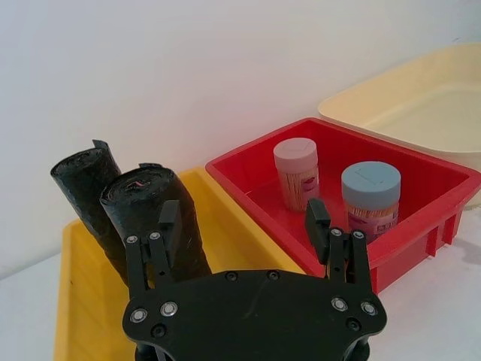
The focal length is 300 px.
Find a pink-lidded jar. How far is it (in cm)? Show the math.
Pixel: (295, 177)
Edges: (279, 178), (318, 171)
Apparent size = √((318 − 279)² + (178 − 171)²) = 40 px
Physical size ≈ 4.7 cm
Depth = focal length × physical size ÷ apparent size = 300 × 4.7 ÷ 40 = 35.2 cm
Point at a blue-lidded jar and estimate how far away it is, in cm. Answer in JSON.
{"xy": [370, 201], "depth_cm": 26.6}
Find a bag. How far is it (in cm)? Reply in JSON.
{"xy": [149, 207], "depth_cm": 18.7}
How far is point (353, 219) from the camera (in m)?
0.291
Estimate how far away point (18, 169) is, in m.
0.348
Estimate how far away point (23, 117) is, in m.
0.331
